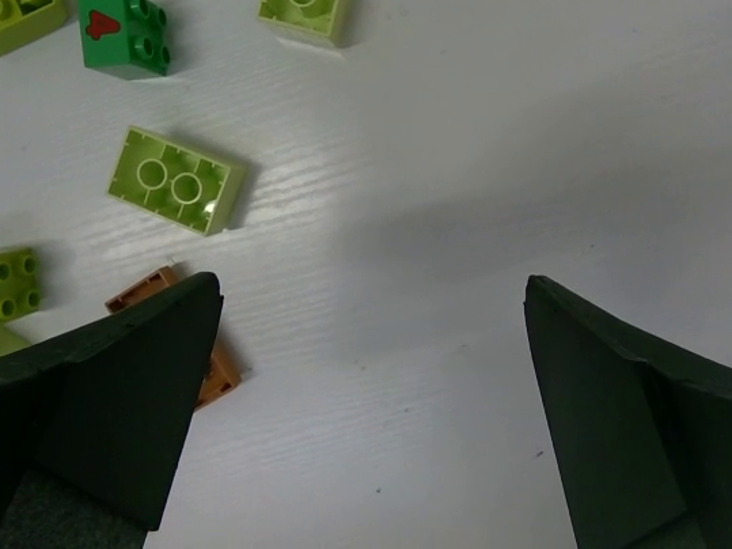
Operator: Reading across the image the way English is read, which one comes earlier, the yellow-green brick located at (3, 2) or the light green brick located at (184, 185)?
Robot: The yellow-green brick.
Operator: Would nudging the camera rightward bring the light green brick located at (184, 185) closer to the middle of the view?
Robot: No.
Operator: A horizontal line sweeps up the photo from the bottom edge. Which of the light green brick located at (184, 185) or the yellow-green brick located at (3, 2) does it touch first?
Robot: The light green brick.
Operator: After rotating the image a quarter turn to the right, would the yellow-green brick located at (3, 2) sit above or below the dark green brick located at (124, 26)?
Robot: Above.
